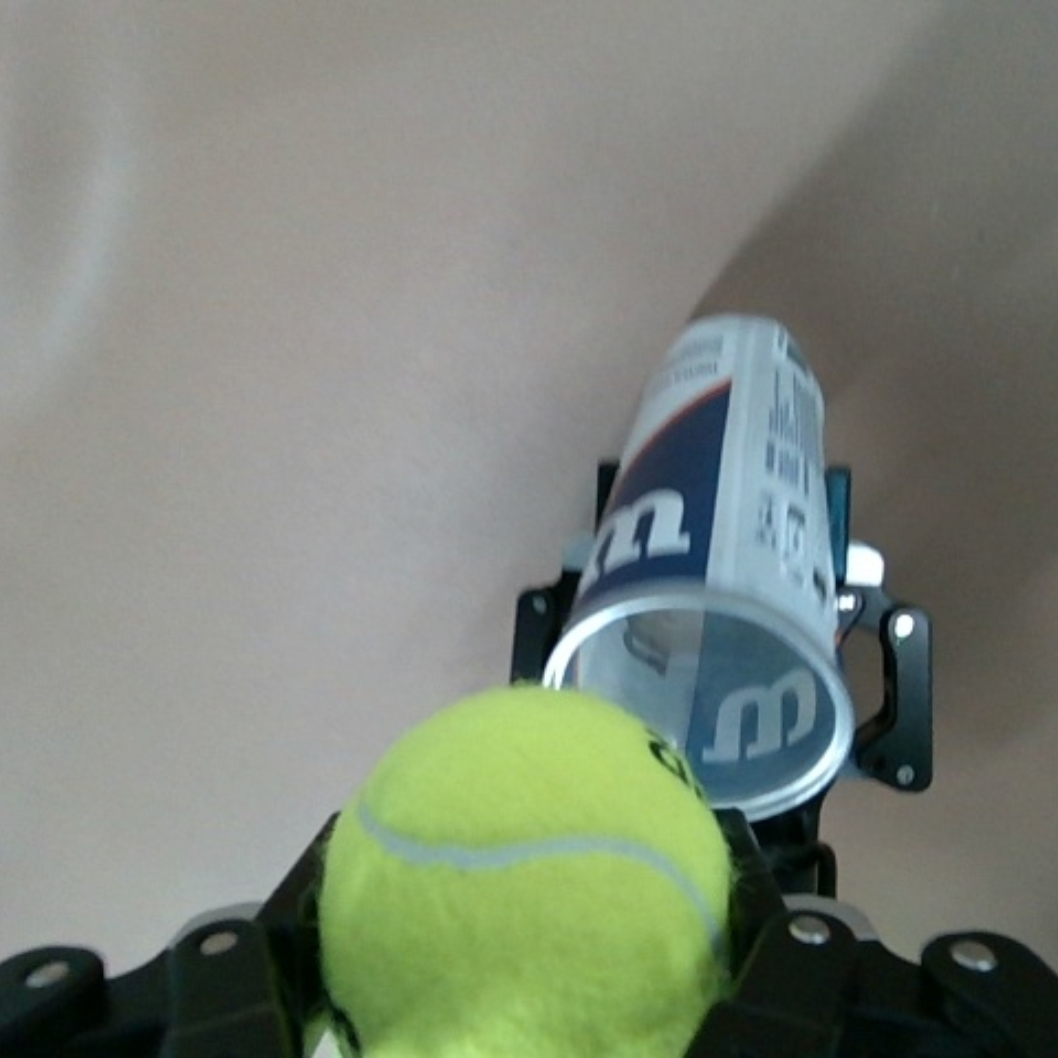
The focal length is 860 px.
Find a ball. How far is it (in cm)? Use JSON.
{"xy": [525, 882], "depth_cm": 10.5}
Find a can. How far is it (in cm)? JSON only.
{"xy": [732, 583], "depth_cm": 21.9}
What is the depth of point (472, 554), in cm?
46.9
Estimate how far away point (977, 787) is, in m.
0.496
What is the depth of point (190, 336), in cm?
42.6
